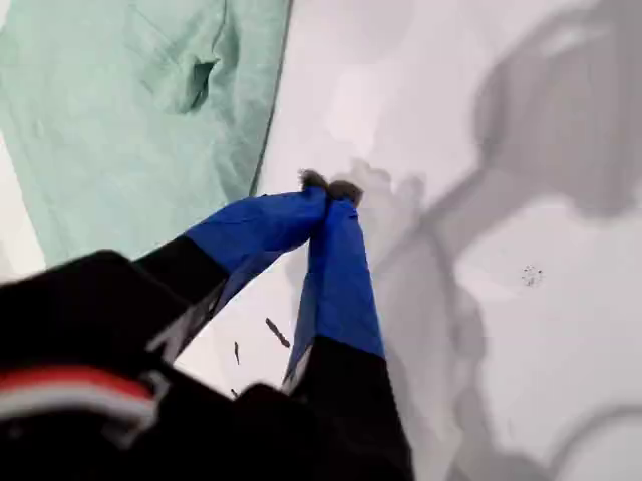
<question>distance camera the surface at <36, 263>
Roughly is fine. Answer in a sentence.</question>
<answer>The distance from the camera to the surface at <36, 263> is 37 cm.</answer>
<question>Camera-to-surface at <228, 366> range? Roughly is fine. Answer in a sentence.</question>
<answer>In this image, the depth of the surface at <228, 366> is roughly 26 cm.</answer>
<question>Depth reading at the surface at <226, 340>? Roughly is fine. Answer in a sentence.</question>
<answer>The z-distance from the camera to the surface at <226, 340> is 26 cm.</answer>
